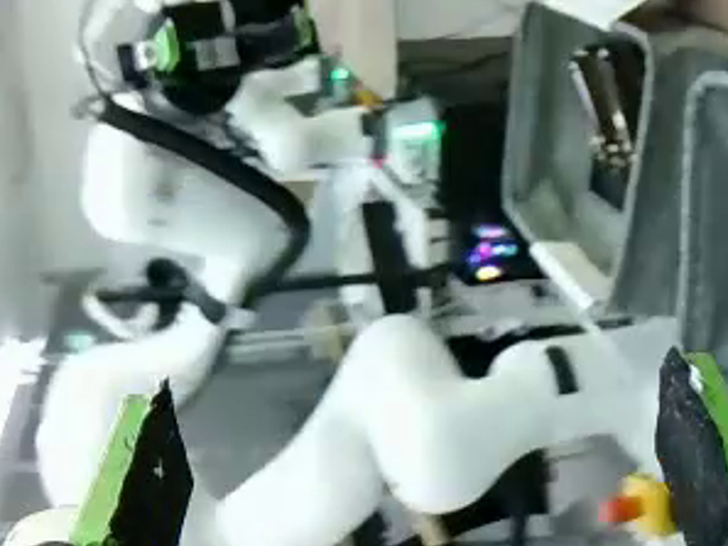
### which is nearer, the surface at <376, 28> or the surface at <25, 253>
the surface at <376, 28>

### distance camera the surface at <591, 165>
87.3 centimetres

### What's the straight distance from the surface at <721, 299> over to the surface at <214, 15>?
43.7 centimetres

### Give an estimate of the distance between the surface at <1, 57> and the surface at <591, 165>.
507.4 centimetres

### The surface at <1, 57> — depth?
512.8 centimetres

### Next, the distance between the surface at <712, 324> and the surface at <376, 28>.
144.0 centimetres

